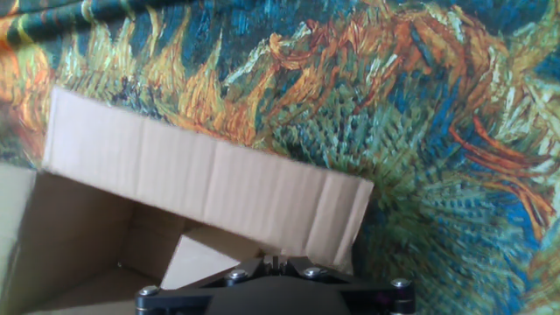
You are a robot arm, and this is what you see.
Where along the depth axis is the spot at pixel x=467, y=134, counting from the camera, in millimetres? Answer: 350 mm
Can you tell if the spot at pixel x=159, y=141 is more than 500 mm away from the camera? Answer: no
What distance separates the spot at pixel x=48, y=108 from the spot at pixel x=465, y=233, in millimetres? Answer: 422 mm
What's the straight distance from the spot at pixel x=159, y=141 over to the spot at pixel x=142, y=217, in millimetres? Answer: 183 mm
